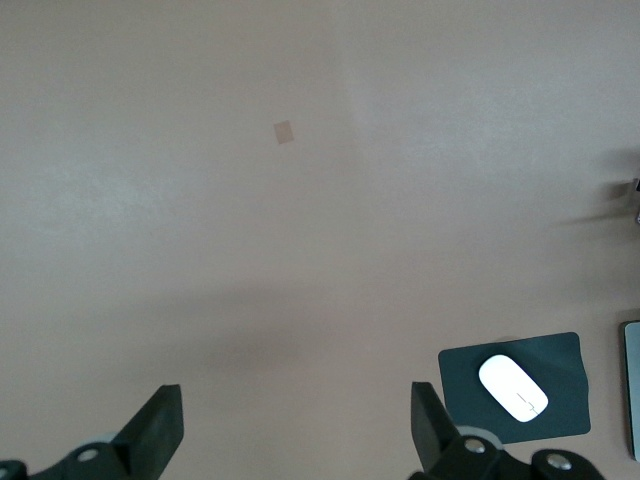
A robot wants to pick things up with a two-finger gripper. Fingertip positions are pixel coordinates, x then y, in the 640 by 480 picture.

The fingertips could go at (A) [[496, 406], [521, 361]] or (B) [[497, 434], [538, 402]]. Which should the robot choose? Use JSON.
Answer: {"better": "A", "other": "finger_hits_object"}

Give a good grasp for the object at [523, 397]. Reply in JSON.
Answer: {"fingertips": [[489, 402], [529, 367]]}

